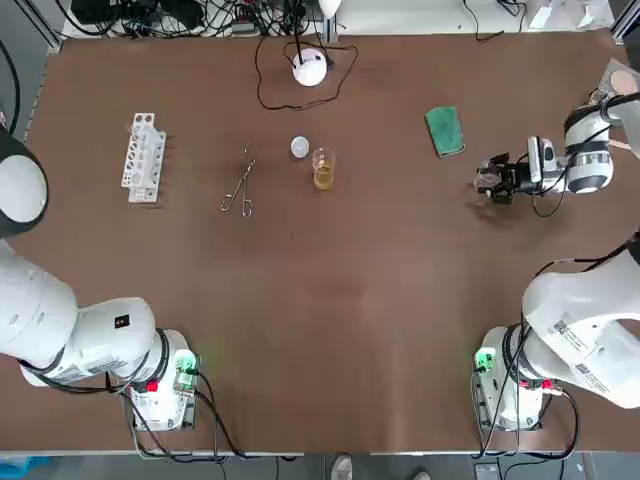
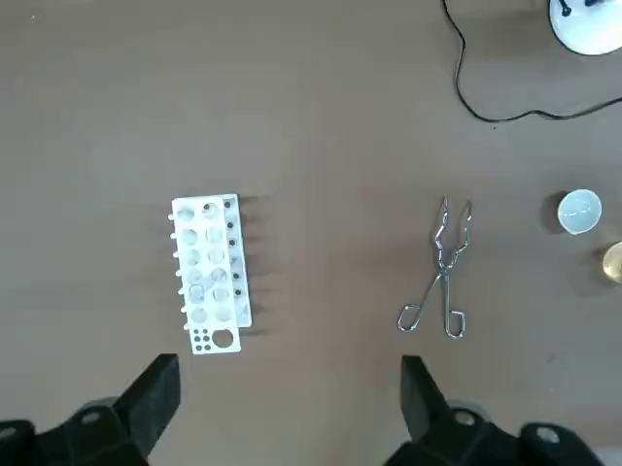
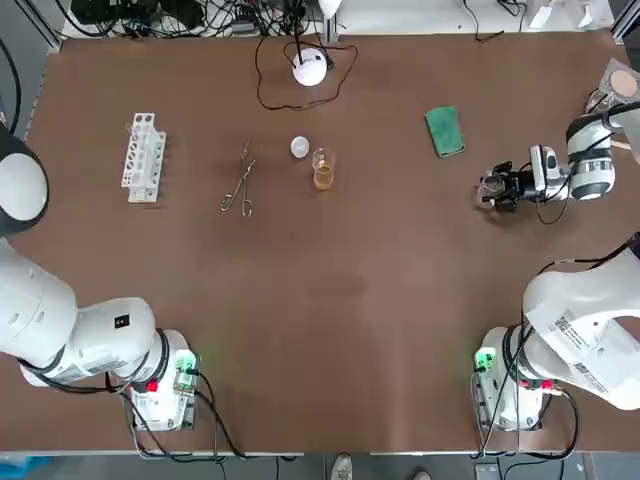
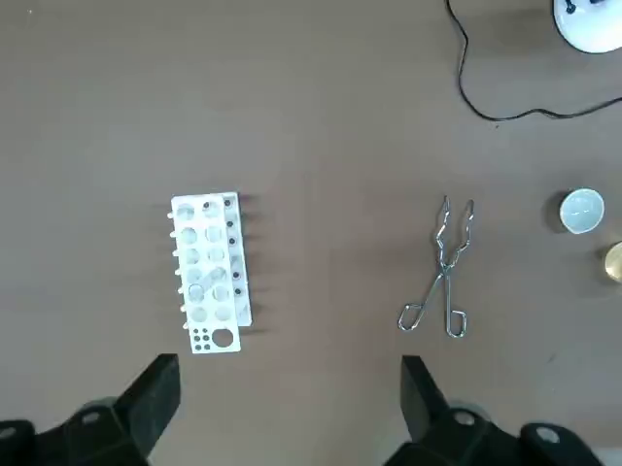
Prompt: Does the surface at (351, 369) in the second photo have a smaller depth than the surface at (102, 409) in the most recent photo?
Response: no

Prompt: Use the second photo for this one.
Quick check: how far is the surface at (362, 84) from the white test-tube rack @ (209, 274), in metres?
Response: about 0.357m

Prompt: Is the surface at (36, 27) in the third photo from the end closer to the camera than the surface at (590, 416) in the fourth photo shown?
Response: yes

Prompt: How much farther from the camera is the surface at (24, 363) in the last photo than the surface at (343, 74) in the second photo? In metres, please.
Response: 0.088m

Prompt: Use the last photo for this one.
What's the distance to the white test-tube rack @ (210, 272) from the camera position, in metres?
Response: about 0.516m

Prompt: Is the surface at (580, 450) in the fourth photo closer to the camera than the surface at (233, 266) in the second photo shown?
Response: yes

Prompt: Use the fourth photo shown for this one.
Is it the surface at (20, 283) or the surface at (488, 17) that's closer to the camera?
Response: the surface at (488, 17)

